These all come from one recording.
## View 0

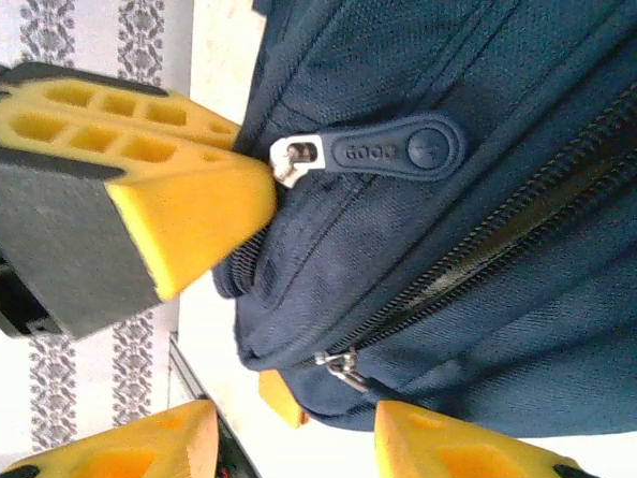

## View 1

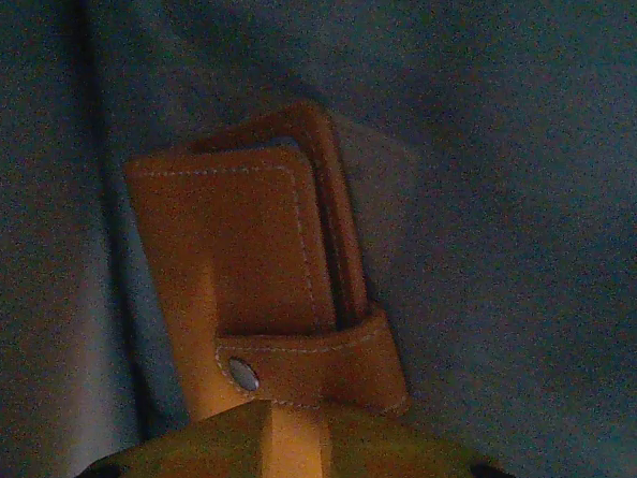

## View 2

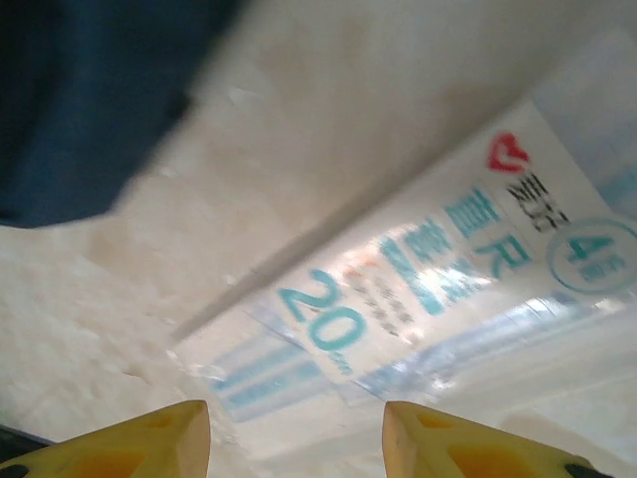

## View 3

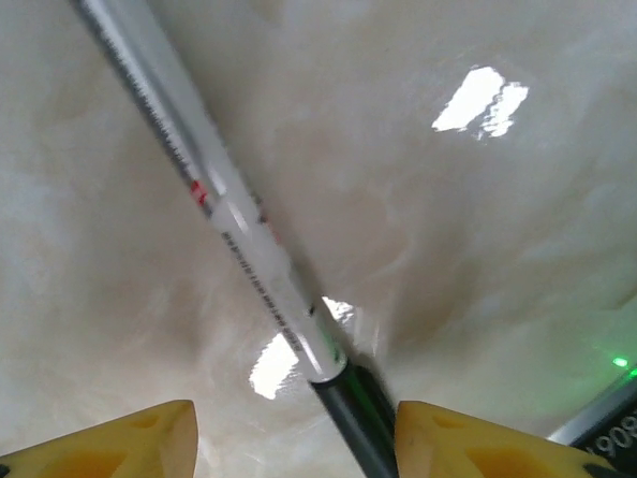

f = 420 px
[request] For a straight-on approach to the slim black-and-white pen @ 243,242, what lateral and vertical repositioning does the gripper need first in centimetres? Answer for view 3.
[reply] 1.1 left; 4.0 up
